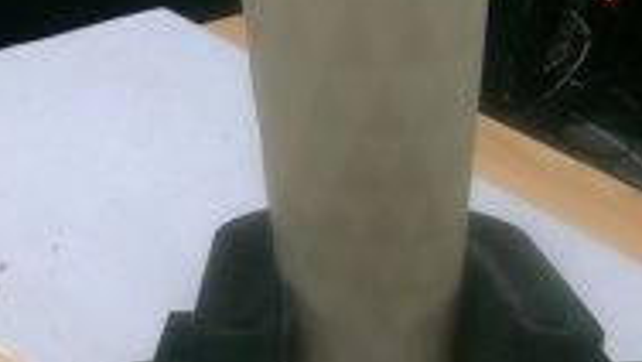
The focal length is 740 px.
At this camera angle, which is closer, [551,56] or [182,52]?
[182,52]

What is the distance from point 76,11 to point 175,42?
33.01 inches

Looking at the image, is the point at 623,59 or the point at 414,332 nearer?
the point at 414,332

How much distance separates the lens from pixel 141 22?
20.67 inches

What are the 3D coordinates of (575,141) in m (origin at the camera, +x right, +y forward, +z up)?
(0.621, 1.846, 0.092)

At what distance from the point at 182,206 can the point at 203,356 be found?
0.280 metres

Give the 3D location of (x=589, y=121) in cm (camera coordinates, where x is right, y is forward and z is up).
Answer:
(67.2, 190.1, 14.6)

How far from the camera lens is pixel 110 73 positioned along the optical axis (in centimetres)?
45.6

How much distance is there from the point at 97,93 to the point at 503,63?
1315mm

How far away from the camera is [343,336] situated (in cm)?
8.8

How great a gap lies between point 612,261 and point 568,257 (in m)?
0.022

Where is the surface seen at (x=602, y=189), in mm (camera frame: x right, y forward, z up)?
(166, 443, -6)

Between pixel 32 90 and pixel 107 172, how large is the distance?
0.323ft

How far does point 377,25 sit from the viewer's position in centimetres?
6.9

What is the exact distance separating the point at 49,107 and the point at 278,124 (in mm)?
368

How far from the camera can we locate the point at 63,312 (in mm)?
284

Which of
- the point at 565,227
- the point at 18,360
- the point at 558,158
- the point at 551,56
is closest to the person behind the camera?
the point at 18,360

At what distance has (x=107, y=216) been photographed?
0.338 m

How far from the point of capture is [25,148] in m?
0.377

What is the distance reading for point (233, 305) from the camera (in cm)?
8.1

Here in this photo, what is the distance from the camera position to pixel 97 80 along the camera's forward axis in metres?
0.449

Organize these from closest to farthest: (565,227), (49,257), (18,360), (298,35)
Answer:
(298,35)
(18,360)
(49,257)
(565,227)
